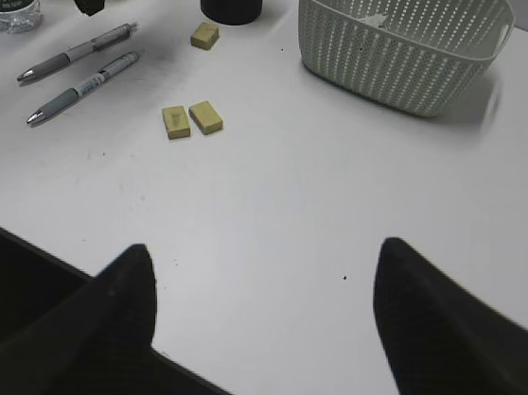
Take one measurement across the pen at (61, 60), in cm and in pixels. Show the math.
Physical size ≈ 14.5 cm
Endpoints: (18, 80), (136, 26)
Apparent size = √((136 - 18)² + (80 - 26)²) = 130 px
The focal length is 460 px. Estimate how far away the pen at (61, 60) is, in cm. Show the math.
Distance = focal length · physical size / apparent size = 460 · 14.5 / 130 = 51.3 cm
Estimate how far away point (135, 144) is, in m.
0.44
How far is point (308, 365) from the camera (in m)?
0.33
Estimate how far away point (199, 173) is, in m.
0.42
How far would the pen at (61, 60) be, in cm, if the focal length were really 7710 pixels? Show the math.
Distance = focal length · physical size / apparent size = 7710 · 14.5 / 130 = 860.0 cm
